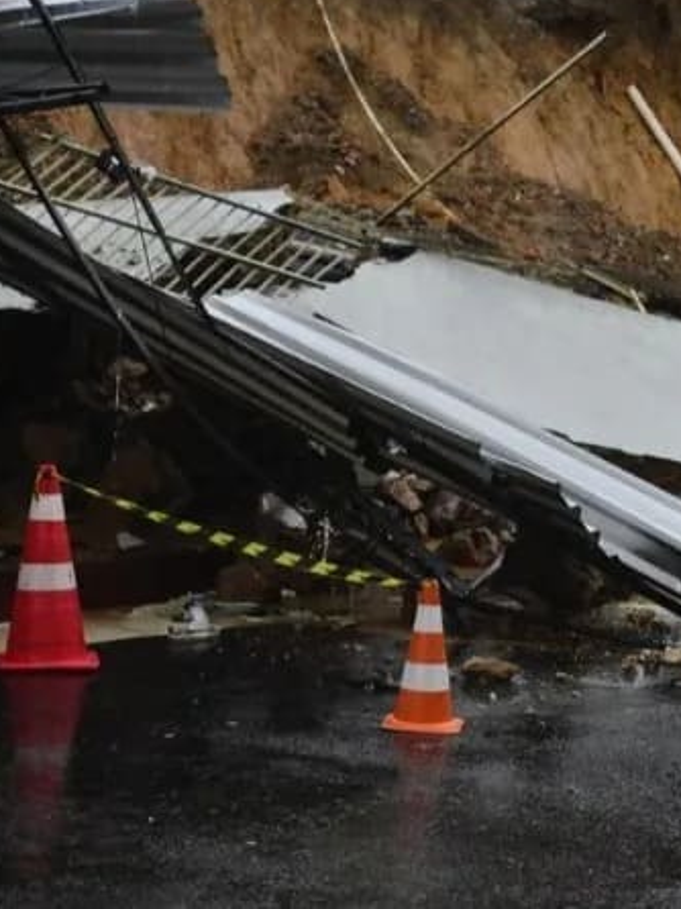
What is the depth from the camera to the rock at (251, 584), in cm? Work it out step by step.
Opposite edges: (216, 579), (281, 584)
Physical size parallel to the image plane ≈ 33.4 cm
Apparent size = √((281 - 216)² + (584 - 579)²) = 65 px
Focal length ≈ 2300 px
Distance from the camera = focal length · physical size / apparent size = 2300 · 33.4 / 65 = 1181.8 cm
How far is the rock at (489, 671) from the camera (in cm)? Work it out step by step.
Opposite edges: (461, 665), (519, 675)
Physical size parallel to the image plane ≈ 25.8 cm
Apparent size = √((519 - 461)² + (675 - 665)²) = 59 px
Distance from the camera = focal length · physical size / apparent size = 2300 · 25.8 / 59 = 1005.8 cm
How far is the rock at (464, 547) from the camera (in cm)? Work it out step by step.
Opposite edges: (434, 547), (504, 547)
Physical size parallel to the image plane ≈ 40.6 cm
Apparent size = 504 - 434 = 70 px
Distance from the camera = focal length · physical size / apparent size = 2300 · 40.6 / 70 = 1334.0 cm
